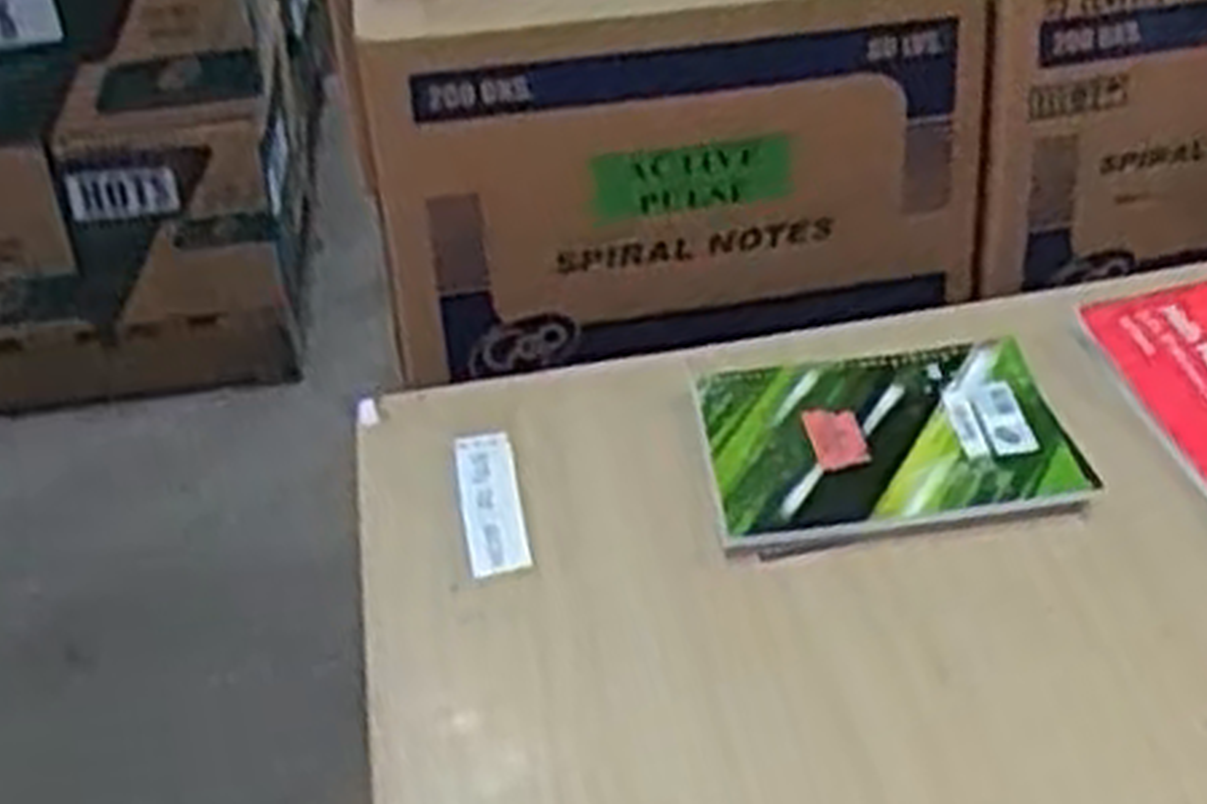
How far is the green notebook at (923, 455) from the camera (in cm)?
92.3
